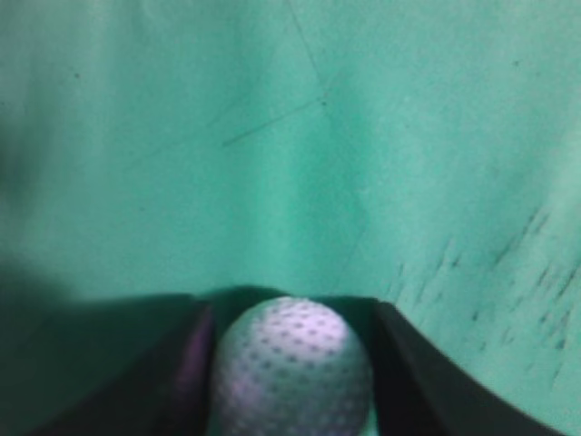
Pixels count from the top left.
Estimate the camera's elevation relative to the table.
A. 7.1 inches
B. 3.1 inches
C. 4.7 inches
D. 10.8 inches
C
